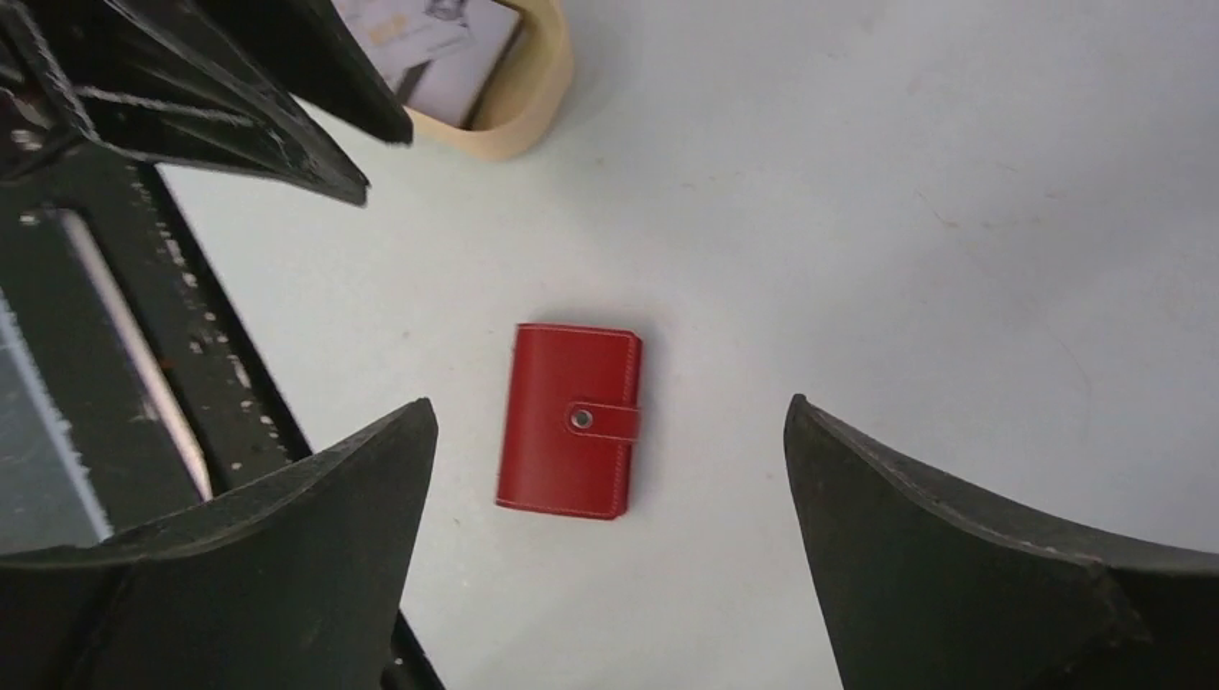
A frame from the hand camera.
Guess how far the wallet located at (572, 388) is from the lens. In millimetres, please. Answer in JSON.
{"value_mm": 341}
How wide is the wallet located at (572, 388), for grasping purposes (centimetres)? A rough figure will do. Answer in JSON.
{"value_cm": 7}
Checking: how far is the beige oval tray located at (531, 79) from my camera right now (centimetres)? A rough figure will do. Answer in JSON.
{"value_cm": 39}
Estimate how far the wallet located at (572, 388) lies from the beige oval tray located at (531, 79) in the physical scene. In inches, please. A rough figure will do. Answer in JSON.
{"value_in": 8}
